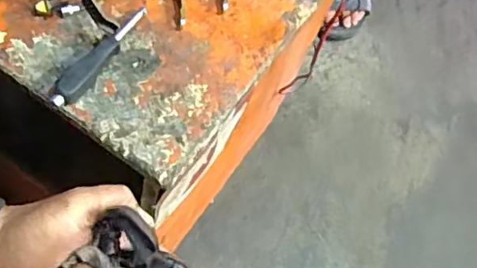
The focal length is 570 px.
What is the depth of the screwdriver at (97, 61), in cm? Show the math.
Opposite edges: (52, 102), (145, 8)
Actual span across the view ~ 13.2 cm
Span in the image = sqrt((145 - 52)**2 + (102 - 8)**2) = 132 px
Distance from the camera = focal length * actual span / span in the image = 570 * 13.2 / 132 = 57.0 cm
